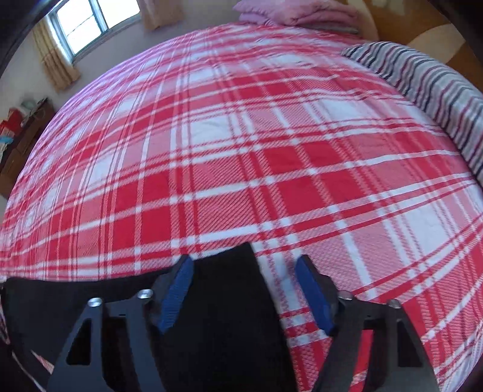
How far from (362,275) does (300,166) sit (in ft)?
0.339

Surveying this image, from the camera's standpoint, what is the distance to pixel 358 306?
6.0 cm

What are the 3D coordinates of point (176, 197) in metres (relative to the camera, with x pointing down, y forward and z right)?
(-0.009, 0.159, -0.059)

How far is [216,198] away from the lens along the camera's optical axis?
15.3 centimetres

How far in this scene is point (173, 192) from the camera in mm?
162

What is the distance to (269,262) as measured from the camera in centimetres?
12.2

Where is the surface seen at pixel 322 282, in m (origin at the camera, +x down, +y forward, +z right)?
(0.037, 0.080, 0.039)

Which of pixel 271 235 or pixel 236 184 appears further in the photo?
pixel 236 184

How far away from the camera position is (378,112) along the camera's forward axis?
17.3 centimetres

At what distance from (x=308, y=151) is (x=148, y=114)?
0.787ft

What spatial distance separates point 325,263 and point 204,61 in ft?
1.391

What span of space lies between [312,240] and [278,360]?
8.6 centimetres

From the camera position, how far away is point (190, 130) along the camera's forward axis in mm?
196

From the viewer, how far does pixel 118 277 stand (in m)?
0.130

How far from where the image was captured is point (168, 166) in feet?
0.582

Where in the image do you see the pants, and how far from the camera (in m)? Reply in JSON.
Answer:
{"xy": [227, 301], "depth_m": 0.109}

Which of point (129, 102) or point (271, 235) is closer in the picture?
point (271, 235)

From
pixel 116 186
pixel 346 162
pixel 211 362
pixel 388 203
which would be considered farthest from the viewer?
pixel 116 186
